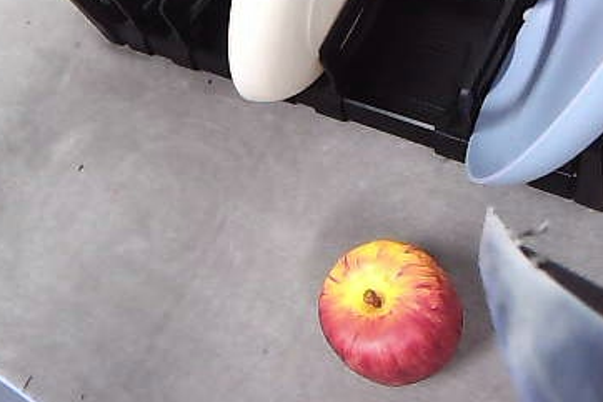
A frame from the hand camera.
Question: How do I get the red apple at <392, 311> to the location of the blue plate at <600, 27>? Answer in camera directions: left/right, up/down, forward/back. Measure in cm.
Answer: Right: 12cm; up: 14cm; forward: 3cm

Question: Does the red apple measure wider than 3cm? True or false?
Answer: True

